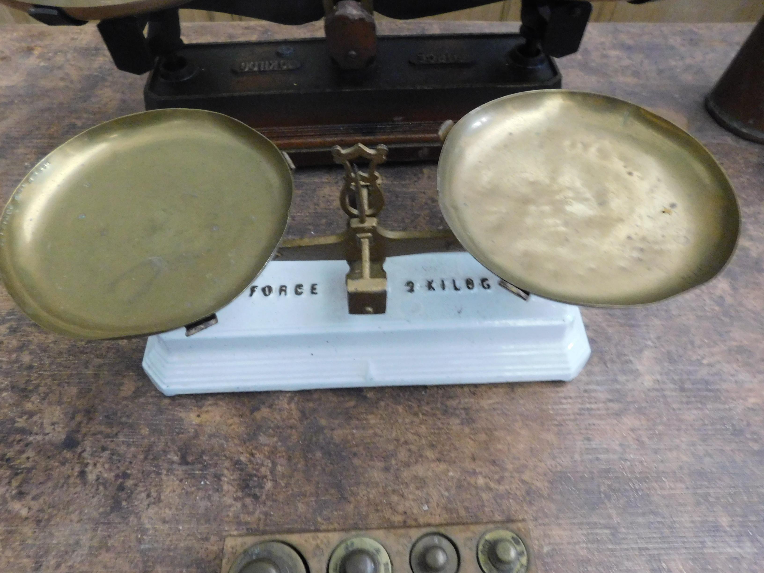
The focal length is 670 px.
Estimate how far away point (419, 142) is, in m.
0.56
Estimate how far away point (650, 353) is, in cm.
47.6
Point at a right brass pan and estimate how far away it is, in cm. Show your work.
Location: (587, 198)
Edge pixels: (440, 161), (736, 237)
Apparent size = sqrt((736 - 440)^2 + (237 - 161)^2) = 306 px
Actual size ≈ 17.6 cm
Depth = focal length * actual size / apparent size = 670 * 17.6 / 306 = 38.5 cm
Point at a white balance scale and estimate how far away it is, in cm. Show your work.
Location: (372, 347)
Edge pixels: (146, 347), (580, 322)
Apparent size = sqrt((580 - 146)^2 + (347 - 322)^2) = 435 px
Actual size ≈ 28.7 cm
Depth = focal length * actual size / apparent size = 670 * 28.7 / 435 = 44.2 cm
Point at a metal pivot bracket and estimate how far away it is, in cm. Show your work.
Location: (365, 234)
Edge pixels: (359, 144), (370, 313)
Apparent size = sqrt((370 - 359)^2 + (313 - 144)^2) = 169 px
Actual size ≈ 10.0 cm
Depth = focal length * actual size / apparent size = 670 * 10.0 / 169 = 39.6 cm
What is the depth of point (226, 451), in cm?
43.2
